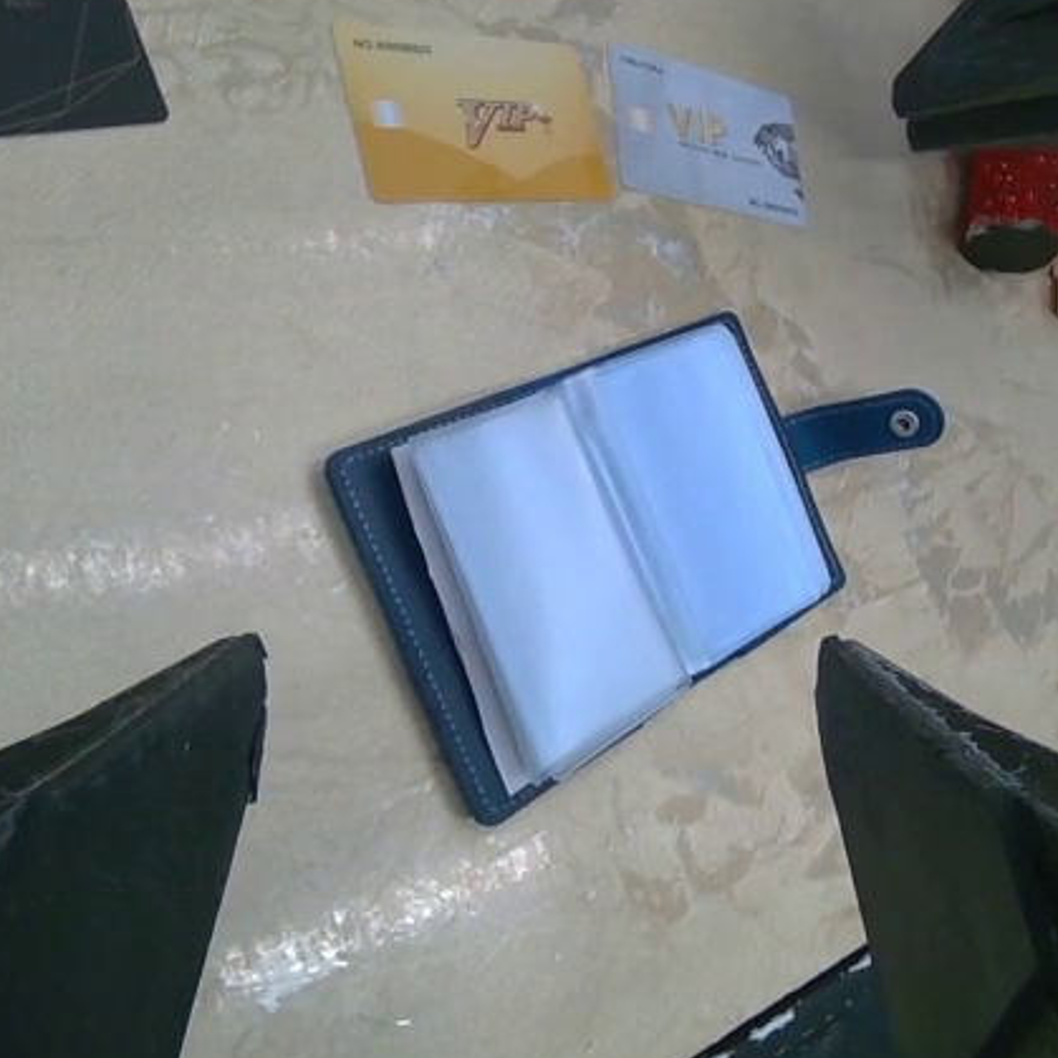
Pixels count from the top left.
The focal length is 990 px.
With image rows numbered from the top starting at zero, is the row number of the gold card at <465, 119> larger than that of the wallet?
no
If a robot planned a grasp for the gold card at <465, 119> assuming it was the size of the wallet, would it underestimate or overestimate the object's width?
overestimate
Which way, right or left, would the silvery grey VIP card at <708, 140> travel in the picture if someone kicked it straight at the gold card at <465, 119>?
left
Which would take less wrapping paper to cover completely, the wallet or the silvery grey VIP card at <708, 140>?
the silvery grey VIP card
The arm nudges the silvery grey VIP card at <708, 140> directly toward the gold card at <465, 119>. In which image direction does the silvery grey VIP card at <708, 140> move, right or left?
left
